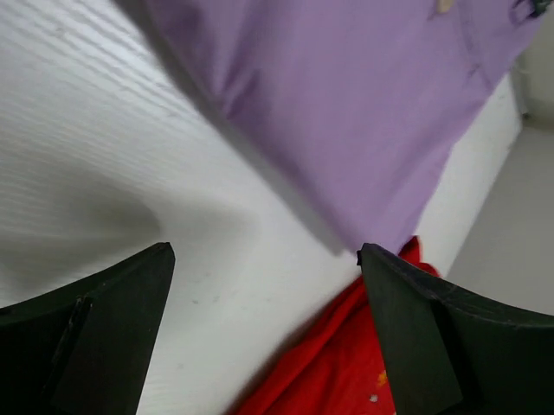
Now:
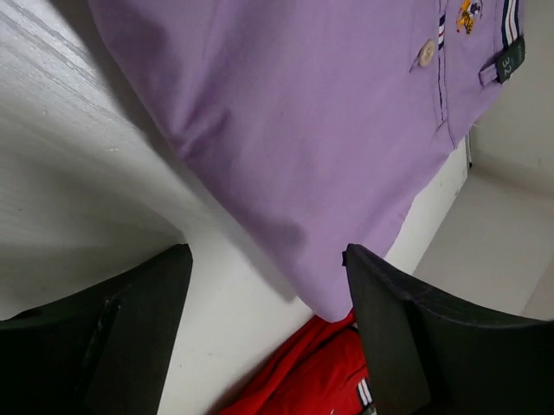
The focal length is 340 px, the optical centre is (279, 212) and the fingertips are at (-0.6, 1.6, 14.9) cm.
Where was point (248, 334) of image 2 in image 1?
[301, 283]
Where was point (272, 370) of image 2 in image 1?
[327, 319]
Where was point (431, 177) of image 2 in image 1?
[468, 125]
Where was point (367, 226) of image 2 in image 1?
[400, 175]
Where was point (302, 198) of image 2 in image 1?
[332, 147]
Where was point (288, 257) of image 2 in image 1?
[327, 204]
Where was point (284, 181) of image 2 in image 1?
[314, 132]
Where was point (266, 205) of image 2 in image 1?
[300, 153]
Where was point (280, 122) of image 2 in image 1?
[305, 78]
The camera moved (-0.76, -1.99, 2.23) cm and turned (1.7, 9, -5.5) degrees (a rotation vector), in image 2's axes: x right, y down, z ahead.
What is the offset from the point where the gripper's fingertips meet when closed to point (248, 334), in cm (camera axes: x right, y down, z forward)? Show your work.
Same point in image 1: (301, 283)
Lens distortion: small
Without the rotation = (301, 283) rotated by (-1.7, -9, 5.5) degrees = (240, 293)
Parallax in y = 293 − 334 = -41 px
Pixels from centre = 293 − 212 = 81 px
Depth = (focal length × move down − pixels from centre × move ahead) ÷ parallax = (340 × (-1.99) − 81 × 2.23) ÷ (-41) = (-676.6 − 180.63) ÷ (-41) = -857.23 ÷ (-41) = 20.9 cm
Right of the camera = (x − centre x) × depth ÷ focal length = (248 − 279) × 20.9 ÷ 340 = -1.9 cm
Down from the camera = (y − centre y) × depth ÷ focal length = (334 − 212) × 20.9 ÷ 340 = 7.5 cm
Offset = (right, down, depth) − fingertips = (-1.9, 7.5, 20.9) − (-0.6, 1.6, 14.9) = (-1.3, 5.9, 6.0) cm
Between the fingers? no
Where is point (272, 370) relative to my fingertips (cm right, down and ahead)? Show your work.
Same point in image 1: (327, 319)
Lens distortion: small
Without the rotation = (327, 319) rotated by (-1.7, -9, 5.5) degrees = (263, 331)
Parallax in y = 331 − 370 = -39 px
Pixels from centre = 331 − 212 = 119 px
Depth = (focal length × move down − pixels from centre × move ahead) ÷ parallax = (340 × (-1.99) − 119 × 2.23) ÷ (-39) = (-676.6 − 265.37) ÷ (-39) = -941.97 ÷ (-39) = 24.2 cm
Right of the camera ≈ -0.5 cm
Down from the camera ≈ 11.4 cm
Offset = (right, down, depth) − fingertips = (-0.5, 11.4, 24.2) − (-0.6, 1.6, 14.9) = (0.1, 9.8, 9.3) cm
Between the fingers? no
